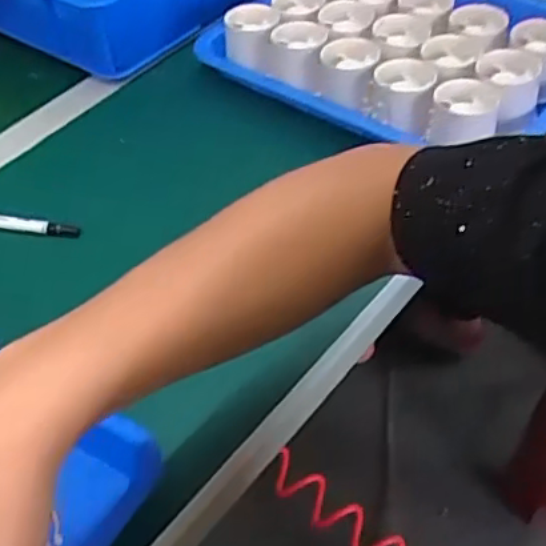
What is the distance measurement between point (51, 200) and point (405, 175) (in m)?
0.398

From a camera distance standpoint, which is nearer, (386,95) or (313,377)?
(313,377)

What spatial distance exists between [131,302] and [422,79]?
388mm

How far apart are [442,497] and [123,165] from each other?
0.769 meters

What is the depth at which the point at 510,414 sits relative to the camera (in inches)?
46.88

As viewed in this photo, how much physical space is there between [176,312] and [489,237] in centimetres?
14.7

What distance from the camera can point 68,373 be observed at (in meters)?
0.325

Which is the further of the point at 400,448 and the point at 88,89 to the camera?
the point at 400,448

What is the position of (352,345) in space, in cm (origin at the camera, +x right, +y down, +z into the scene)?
(5.6, 5.1, 55.0)

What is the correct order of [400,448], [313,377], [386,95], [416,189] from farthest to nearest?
[400,448] > [386,95] > [313,377] > [416,189]

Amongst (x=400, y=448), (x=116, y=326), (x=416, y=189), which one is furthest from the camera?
(x=400, y=448)

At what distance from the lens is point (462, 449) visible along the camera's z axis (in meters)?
1.193

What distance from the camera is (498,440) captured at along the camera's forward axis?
1.195 metres

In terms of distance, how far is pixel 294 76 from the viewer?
688mm

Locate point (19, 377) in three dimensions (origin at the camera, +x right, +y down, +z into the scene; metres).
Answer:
(-0.105, 0.043, 0.320)

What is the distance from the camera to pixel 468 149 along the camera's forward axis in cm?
40.2

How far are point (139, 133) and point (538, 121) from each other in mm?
338

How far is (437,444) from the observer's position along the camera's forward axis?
1.190 metres

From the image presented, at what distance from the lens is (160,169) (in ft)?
2.368

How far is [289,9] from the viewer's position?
2.432ft

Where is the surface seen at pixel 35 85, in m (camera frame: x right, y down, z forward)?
(-0.253, -0.199, 0.820)

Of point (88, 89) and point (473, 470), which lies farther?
point (473, 470)

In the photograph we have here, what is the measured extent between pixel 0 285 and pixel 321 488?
602mm
